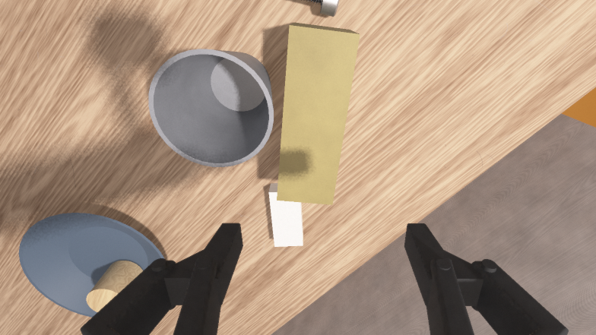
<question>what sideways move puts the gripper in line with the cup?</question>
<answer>left 3.7 in</answer>
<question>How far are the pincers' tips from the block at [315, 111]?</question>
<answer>about 4.7 in</answer>
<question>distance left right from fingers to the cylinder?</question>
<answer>left 8.5 in</answer>
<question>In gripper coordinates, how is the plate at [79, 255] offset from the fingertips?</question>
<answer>left 10.7 in, down 6.2 in, forward 6.4 in</answer>
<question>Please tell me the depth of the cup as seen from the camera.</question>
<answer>about 10.5 in</answer>
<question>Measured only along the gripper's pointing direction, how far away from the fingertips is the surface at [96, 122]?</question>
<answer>about 6.6 in</answer>
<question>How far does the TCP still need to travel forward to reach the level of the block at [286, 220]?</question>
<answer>about 6.2 in</answer>
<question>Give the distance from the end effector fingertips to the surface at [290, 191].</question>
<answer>about 5.1 in</answer>
